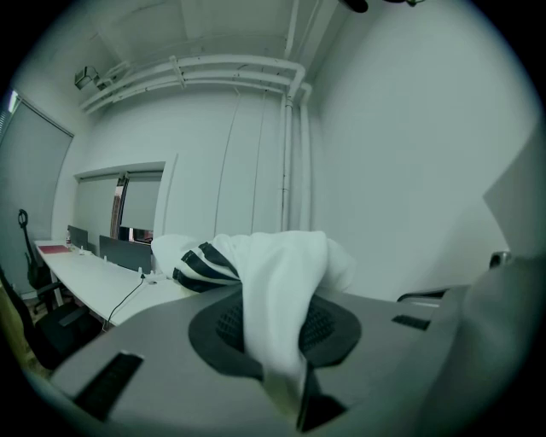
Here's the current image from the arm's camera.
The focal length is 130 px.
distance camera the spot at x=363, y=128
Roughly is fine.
726 millimetres
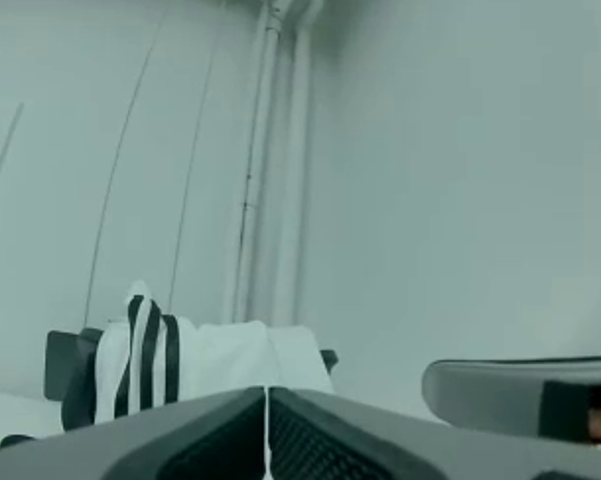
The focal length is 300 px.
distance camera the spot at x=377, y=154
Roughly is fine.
1208 millimetres
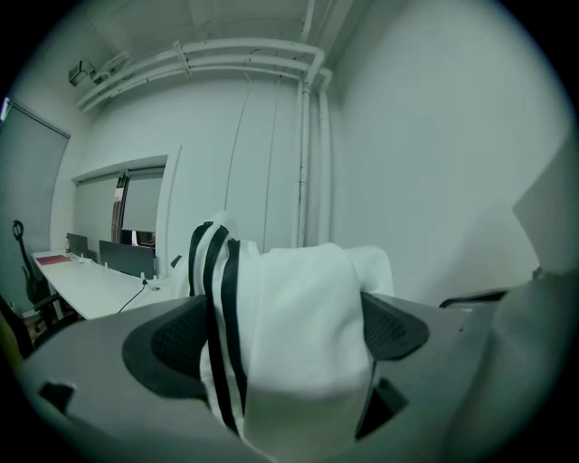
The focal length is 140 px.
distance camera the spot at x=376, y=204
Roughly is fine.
812 millimetres
